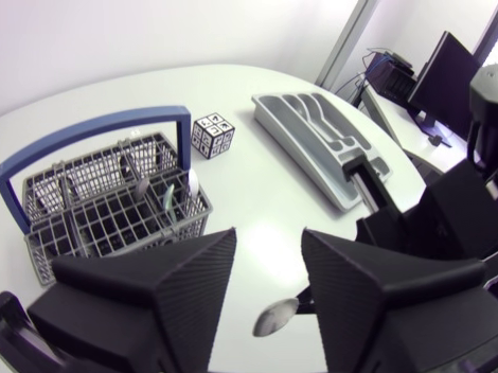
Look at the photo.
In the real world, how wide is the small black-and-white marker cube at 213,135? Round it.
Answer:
8 centimetres
